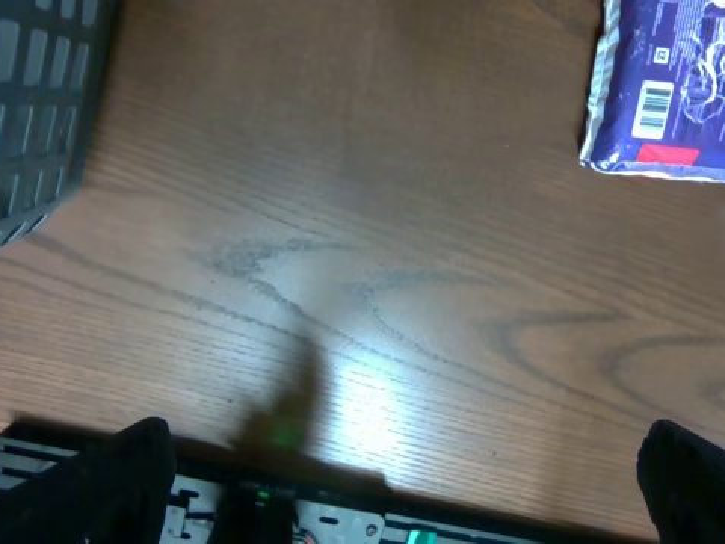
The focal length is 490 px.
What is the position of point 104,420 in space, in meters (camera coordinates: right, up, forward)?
(-0.202, -0.118, 0.402)

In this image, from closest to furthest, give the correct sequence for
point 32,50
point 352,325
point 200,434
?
point 32,50
point 352,325
point 200,434

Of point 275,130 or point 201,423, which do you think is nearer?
point 275,130

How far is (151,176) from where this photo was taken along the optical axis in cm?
35.2

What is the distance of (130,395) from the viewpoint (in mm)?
396

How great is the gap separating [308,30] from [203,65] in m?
0.074

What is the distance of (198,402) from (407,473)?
181 mm

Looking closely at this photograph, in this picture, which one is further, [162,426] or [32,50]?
[32,50]

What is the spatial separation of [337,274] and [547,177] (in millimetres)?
170

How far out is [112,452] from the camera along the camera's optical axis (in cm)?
8.0

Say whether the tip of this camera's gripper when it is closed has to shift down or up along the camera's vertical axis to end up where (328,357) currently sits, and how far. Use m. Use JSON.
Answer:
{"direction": "down", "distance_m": 0.032}

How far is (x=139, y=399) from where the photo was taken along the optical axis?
1.302ft

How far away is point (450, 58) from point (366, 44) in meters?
0.058

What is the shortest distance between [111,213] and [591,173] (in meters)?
0.346

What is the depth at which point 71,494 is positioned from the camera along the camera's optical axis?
0.071m

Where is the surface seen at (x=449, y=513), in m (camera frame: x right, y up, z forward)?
(0.076, -0.209, 0.419)

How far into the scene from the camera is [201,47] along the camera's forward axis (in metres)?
0.330

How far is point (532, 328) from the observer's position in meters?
0.378

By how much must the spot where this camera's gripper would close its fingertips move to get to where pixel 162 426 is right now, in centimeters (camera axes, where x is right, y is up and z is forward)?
(-4.5, 0.5, 0.1)

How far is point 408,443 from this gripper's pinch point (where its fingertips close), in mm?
331

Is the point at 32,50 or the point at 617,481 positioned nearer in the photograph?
the point at 32,50

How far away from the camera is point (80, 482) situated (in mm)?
73

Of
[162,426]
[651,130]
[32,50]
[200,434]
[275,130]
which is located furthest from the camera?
[200,434]

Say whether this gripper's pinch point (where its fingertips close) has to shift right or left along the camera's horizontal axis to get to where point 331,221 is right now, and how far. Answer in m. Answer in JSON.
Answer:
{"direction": "left", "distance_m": 0.029}

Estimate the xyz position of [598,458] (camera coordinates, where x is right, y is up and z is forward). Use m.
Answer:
(0.206, -0.163, 0.410)

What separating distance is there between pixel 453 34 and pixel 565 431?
1.067 ft

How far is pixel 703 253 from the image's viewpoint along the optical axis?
361 millimetres
